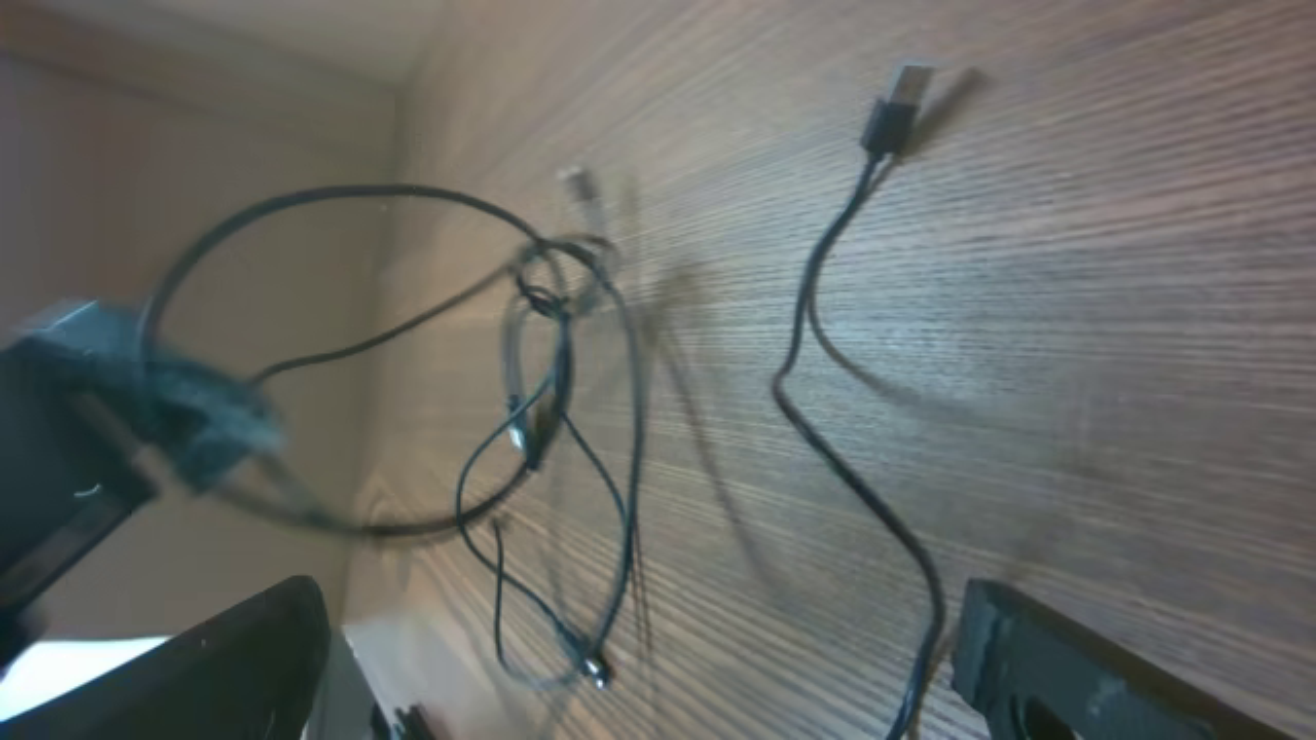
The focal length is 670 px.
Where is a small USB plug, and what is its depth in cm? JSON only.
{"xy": [893, 114], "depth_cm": 21.8}
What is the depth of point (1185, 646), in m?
0.145
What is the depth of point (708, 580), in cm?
28.3
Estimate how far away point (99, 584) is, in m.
0.791
